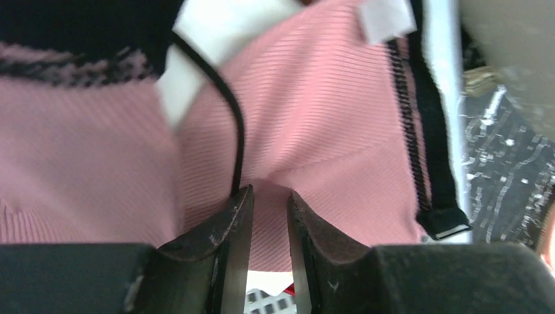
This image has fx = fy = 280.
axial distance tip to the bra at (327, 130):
1.9 centimetres
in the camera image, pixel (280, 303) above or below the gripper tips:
Below
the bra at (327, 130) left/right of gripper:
Right
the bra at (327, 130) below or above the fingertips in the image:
Above
